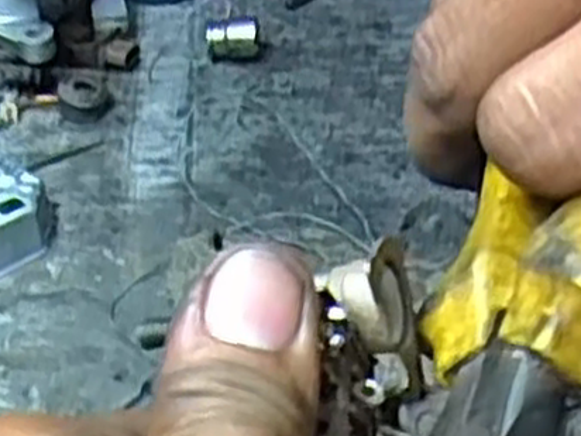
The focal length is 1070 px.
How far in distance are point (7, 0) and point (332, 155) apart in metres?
0.264

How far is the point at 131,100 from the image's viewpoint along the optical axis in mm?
826

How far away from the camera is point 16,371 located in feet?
1.996

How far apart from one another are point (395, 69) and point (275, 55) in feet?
0.318

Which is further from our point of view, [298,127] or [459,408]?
[298,127]

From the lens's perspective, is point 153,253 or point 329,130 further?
point 329,130

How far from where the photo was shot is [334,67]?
86.8 centimetres

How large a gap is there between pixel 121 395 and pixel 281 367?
453 millimetres

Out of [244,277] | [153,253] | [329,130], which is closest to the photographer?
[244,277]

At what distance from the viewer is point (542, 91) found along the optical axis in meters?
0.170

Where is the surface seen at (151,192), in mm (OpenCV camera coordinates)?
(-96, -18, 737)

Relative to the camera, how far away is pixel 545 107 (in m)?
0.169

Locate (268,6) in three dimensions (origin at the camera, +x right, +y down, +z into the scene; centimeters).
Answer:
(-2.0, -18.0, 93.9)

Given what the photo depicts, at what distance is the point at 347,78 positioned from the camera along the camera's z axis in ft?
2.823

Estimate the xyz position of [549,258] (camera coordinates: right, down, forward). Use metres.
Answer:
(0.039, 0.006, 0.169)

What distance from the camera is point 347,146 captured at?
783 millimetres

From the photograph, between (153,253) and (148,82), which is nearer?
(153,253)

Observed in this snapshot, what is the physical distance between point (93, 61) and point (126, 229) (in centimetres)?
19.6

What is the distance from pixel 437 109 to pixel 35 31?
641 millimetres

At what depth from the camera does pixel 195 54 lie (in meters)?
0.887

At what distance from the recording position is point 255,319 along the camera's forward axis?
0.527 ft

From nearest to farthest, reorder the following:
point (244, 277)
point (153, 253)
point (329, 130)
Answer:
1. point (244, 277)
2. point (153, 253)
3. point (329, 130)

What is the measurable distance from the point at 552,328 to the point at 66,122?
0.674 meters
